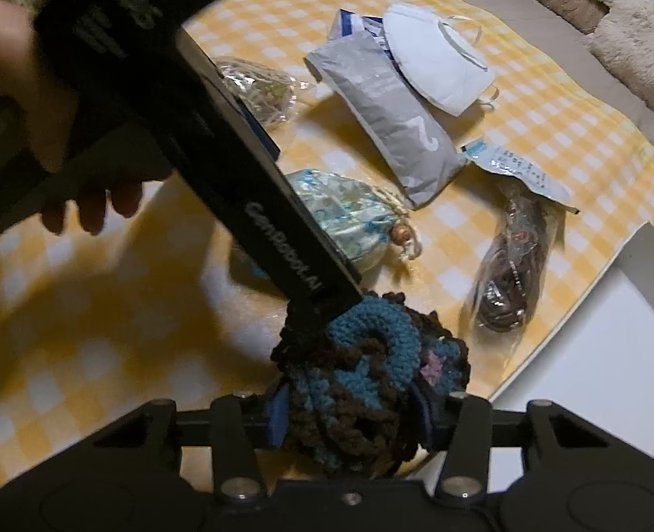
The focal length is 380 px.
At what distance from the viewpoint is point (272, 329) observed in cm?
19.7

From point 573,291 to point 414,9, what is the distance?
0.288 m

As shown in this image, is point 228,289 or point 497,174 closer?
point 228,289

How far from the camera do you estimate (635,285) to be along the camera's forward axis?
0.220 metres

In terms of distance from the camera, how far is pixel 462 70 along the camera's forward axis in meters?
0.279

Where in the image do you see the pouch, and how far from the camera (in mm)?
(345, 217), 194 mm

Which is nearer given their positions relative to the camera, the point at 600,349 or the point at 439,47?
the point at 600,349

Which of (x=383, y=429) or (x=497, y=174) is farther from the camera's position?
(x=497, y=174)

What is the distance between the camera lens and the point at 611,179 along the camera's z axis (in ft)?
0.961

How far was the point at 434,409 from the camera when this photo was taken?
9.4cm

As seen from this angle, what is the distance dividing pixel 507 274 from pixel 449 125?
6.59 inches

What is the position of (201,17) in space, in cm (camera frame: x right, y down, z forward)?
(-15.6, -29.9, 36.4)

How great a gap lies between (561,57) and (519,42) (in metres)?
0.089

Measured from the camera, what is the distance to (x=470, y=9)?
457 mm

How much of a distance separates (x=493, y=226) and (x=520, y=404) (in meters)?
0.128

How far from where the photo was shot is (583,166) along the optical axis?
297 millimetres

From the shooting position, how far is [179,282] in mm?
207

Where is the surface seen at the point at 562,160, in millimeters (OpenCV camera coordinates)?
(222, -105, 299)
